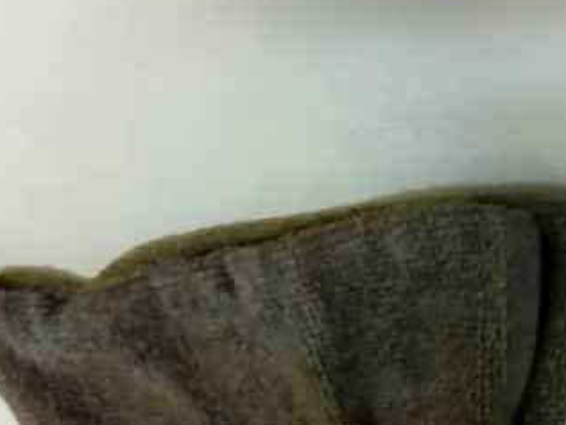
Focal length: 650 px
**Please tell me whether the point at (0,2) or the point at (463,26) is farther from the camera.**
the point at (0,2)

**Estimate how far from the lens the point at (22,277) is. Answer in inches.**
6.4 in

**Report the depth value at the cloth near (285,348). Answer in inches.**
5.4 in

